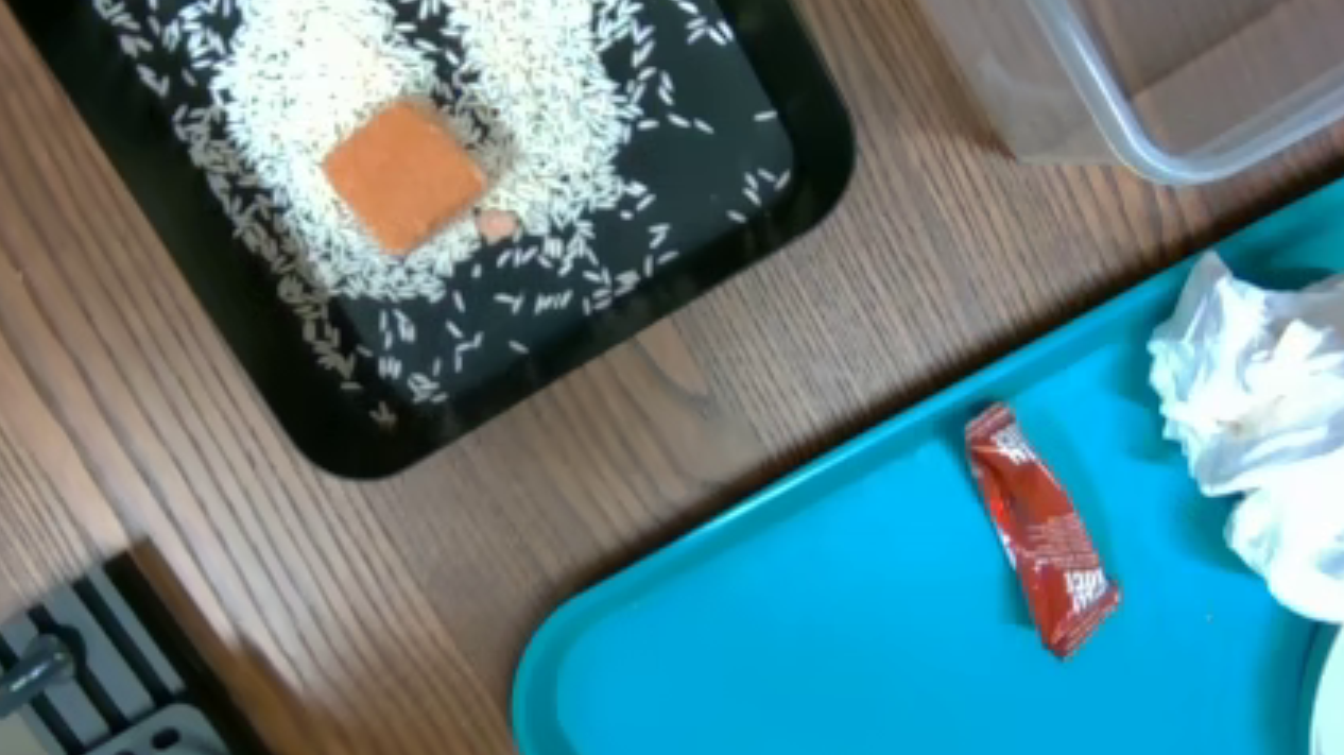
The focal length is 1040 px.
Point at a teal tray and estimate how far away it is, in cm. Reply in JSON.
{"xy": [816, 740], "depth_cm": 36.6}
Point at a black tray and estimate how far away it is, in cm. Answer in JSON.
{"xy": [800, 151], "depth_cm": 32.1}
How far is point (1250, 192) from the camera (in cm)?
32.0
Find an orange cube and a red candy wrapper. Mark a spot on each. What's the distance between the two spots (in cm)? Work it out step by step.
Orange cube: at (406, 176), depth ~ 30.5 cm
Red candy wrapper: at (1071, 594), depth ~ 33.2 cm
Gap in the image plane ~ 24.5 cm
Depth gap = 33.2 - 30.5 = 2.7 cm
Total distance = sqrt(gap in the image plane**2 + depth gap**2) = sqrt(24.5**2 + 2.7**2) = 24.6 cm
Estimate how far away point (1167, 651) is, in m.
0.351
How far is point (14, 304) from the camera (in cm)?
35.1
